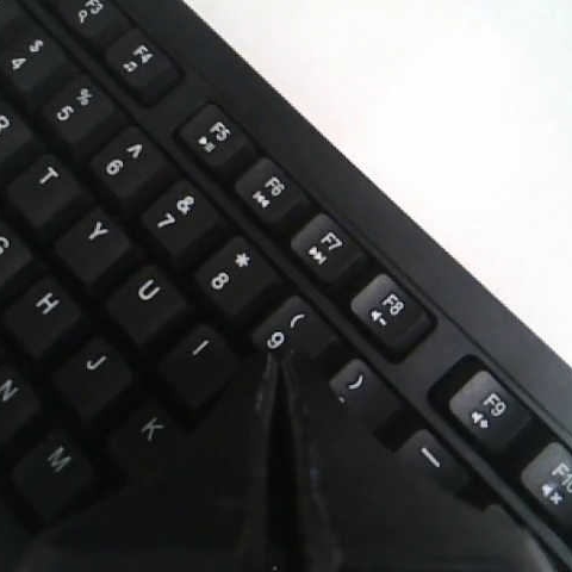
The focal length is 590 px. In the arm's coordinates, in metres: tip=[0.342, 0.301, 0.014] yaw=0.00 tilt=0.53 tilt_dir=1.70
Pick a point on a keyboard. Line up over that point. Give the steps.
Keyboard: at (122, 221)
Where the gripper would land: (279, 424)
Error right in the image ~ -0.038 m
Error up in the image ~ 0.046 m
Image right, in the arm's axes = (cos(yaw), sin(yaw)) = (cos(0.00), sin(0.00)) = (1.000, 0.000)
Image up, in the arm's axes = (-sin(yaw), cos(yaw)) = (0.000, 1.000)
Move = error right * image right + error up * image up = -0.038 * (1.000, 0.000) + 0.046 * (0.000, 1.000) = (-0.038, 0.046) m
Goal = tip + move = (0.342, 0.301) + (-0.038, 0.046) = (0.304, 0.347) m
Length of the move = sqrt((-0.038)**2 + 0.046**2) = 0.060 m
Lined up to begin with (within 0.02 m)? 0.060 >= 0.02, so no
